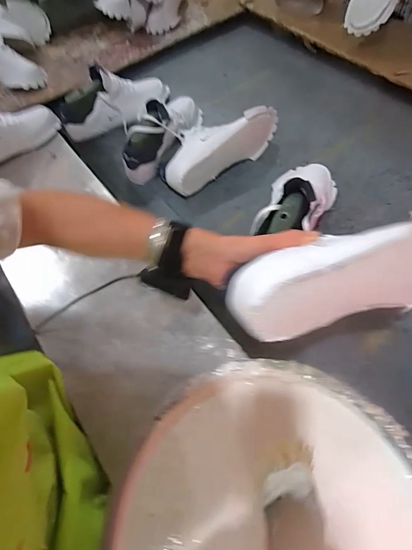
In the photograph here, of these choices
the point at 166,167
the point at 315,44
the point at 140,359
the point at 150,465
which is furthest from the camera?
the point at 315,44

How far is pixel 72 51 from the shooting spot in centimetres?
93.4

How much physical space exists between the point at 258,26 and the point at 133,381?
106.0cm

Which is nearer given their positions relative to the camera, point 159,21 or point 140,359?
point 140,359

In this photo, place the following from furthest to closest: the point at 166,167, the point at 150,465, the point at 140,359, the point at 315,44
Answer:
1. the point at 315,44
2. the point at 166,167
3. the point at 140,359
4. the point at 150,465

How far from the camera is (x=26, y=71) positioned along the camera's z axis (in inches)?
32.40

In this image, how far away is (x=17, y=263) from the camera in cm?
60.3

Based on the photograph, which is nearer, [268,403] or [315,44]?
[268,403]

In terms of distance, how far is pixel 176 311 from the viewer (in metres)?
0.557

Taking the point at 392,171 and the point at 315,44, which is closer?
the point at 392,171

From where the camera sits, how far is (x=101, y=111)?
30.22 inches

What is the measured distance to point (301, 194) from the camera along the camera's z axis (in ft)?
1.885

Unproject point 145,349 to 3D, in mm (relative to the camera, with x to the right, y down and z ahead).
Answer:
(-94, 112, 536)

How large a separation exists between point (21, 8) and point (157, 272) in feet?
3.365

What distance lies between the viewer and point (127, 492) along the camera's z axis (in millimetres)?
371

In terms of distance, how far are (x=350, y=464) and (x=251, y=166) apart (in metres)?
0.587

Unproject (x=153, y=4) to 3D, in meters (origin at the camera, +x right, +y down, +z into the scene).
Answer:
(-0.154, -0.787, 0.938)

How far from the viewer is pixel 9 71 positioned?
81.4cm

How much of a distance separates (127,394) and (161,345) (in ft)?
0.273

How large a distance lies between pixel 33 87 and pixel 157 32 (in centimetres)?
41.6

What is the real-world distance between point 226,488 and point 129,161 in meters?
0.577

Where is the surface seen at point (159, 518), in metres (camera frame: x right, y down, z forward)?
(-0.047, 0.239, 0.361)

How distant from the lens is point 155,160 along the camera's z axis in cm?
70.2
